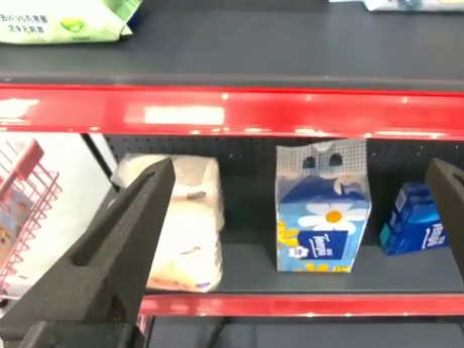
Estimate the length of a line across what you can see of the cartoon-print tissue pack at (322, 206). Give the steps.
Actual size ≈ 13.2 cm
Edges: (276, 206), (370, 206)
Apparent size = 370 − 276 = 94 px
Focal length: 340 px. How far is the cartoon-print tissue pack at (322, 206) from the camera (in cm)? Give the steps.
Distance from the camera = focal length × actual size / apparent size = 340 × 13.2 / 94 = 47.7 cm
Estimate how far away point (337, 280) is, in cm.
60.0
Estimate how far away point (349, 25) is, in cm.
35.3
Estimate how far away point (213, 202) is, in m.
0.58
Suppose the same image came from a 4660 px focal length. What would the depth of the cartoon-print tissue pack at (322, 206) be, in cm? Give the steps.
Distance from the camera = focal length × actual size / apparent size = 4660 × 13.2 / 94 = 654.4 cm
